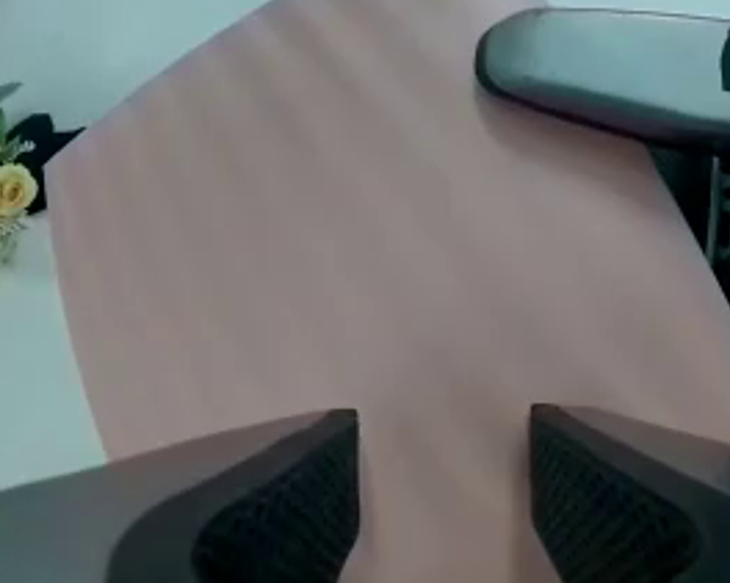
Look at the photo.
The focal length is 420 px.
<question>Which is further into the scene, the point at (543, 424) or the point at (667, 269)?</question>
<answer>point at (667, 269)</answer>
<question>What's the difference between how far the point at (294, 153) is and how far the point at (518, 385) is from the camera (millimeters)?</question>
<answer>24</answer>
<question>Quick sanity check: the point at (465, 537) more than 200 mm out from the camera? Return a boolean.</question>
<answer>False</answer>
